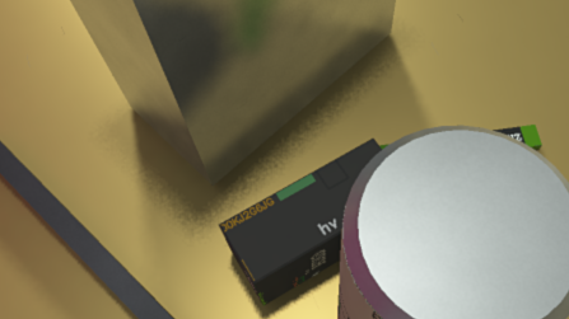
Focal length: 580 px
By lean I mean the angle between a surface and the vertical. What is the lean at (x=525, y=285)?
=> 90 degrees.
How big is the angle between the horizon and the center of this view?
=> 62 degrees.
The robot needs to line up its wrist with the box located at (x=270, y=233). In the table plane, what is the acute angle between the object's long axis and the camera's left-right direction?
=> 30 degrees.
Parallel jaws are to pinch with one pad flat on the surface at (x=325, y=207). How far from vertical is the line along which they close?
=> 0 degrees.
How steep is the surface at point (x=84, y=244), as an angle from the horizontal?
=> 0 degrees.
